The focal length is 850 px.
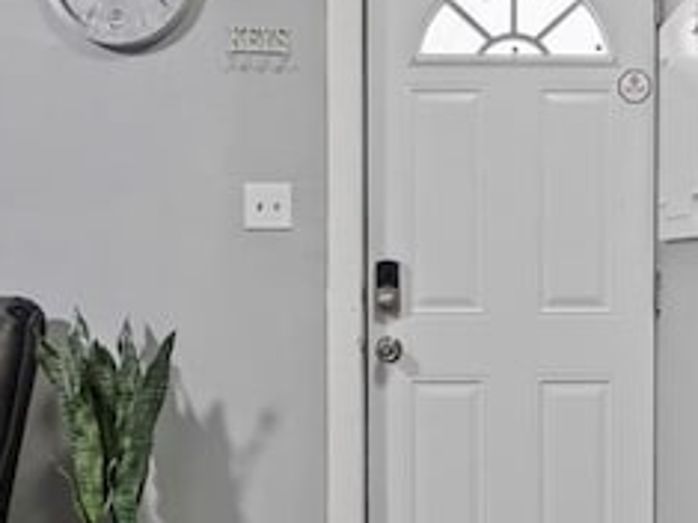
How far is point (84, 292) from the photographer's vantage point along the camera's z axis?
2.49m

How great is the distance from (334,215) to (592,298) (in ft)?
2.47

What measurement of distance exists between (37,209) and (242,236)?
22.9 inches

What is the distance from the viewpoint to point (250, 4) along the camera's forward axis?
2393 mm

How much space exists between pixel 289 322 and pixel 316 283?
5.1 inches

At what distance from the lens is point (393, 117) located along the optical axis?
238cm

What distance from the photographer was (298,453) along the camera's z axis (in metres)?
2.39

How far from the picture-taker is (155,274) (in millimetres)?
2453

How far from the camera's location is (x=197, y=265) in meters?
2.43

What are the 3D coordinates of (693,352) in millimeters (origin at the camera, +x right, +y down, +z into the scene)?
(820, 214, 1909)

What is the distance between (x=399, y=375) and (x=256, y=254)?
524 millimetres

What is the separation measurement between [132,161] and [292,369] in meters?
0.73

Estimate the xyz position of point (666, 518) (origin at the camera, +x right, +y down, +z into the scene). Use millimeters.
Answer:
(851, 684, 2158)

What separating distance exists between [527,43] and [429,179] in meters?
0.47

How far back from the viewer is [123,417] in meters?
2.16

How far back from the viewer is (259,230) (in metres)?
2.41

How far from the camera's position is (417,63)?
7.75ft

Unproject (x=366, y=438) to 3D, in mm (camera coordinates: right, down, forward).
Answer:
(63, 496, 2397)
